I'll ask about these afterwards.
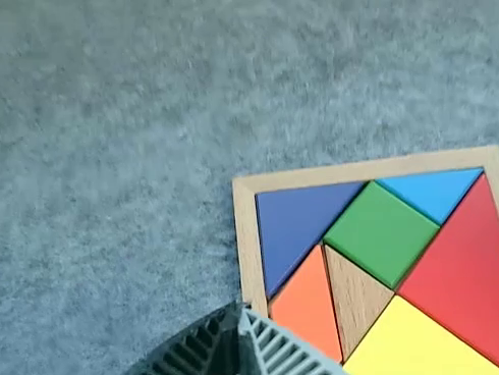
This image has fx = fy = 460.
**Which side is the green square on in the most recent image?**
right

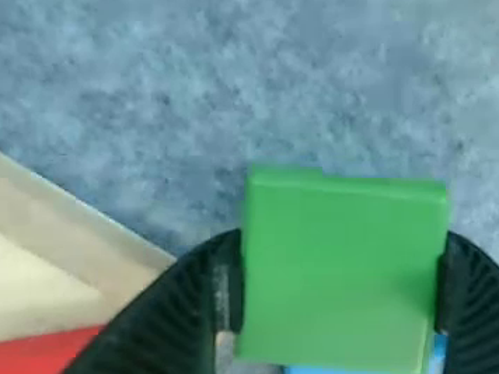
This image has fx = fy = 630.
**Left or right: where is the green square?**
right

